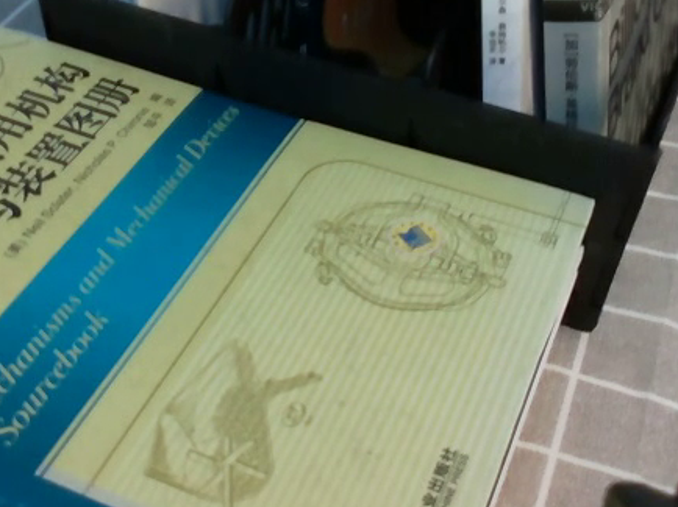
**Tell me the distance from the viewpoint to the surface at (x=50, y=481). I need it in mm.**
~251 millimetres.

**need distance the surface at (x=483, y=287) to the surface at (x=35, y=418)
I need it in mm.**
~146 millimetres.

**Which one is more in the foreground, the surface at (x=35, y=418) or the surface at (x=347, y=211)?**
The surface at (x=35, y=418).

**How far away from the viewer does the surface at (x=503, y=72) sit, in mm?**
~348 millimetres.

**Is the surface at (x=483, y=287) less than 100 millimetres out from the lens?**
No.

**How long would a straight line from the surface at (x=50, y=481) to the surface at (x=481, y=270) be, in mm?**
~152 millimetres.

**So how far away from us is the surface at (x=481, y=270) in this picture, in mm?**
~317 millimetres.

